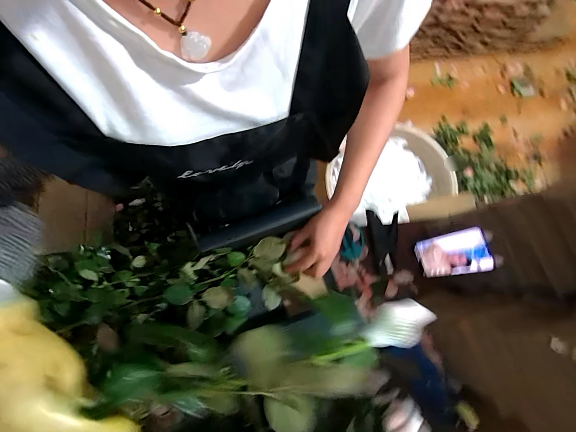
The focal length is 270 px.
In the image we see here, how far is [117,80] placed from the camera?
0.192 meters

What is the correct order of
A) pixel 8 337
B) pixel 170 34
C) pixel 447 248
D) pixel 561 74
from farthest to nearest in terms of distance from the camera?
pixel 561 74, pixel 447 248, pixel 8 337, pixel 170 34

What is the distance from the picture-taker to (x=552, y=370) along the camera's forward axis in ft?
1.098

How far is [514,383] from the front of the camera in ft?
1.299

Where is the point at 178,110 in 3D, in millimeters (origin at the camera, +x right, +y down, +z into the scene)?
(-92, -89, 225)

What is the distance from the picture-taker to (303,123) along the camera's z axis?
0.263 meters

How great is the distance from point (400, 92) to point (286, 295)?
1.278 ft

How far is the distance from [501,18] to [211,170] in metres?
2.018

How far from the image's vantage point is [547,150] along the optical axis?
65.74 inches

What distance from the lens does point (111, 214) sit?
4.786 ft

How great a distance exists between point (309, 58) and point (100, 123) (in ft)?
0.590

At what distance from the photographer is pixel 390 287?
608mm

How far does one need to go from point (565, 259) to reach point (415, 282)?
0.907 feet

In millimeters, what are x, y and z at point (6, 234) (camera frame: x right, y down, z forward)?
(-295, 19, 280)

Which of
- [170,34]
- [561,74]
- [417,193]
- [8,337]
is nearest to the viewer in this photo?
[170,34]

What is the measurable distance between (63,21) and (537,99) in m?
2.533

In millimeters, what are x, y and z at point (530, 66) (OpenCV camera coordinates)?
(1646, -1017, 1845)

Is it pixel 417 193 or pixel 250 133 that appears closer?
pixel 250 133

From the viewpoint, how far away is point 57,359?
0.236 m

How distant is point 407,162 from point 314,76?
1206mm

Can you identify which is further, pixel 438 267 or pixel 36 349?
pixel 438 267

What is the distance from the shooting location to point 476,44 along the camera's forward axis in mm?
1654

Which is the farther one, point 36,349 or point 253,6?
point 36,349
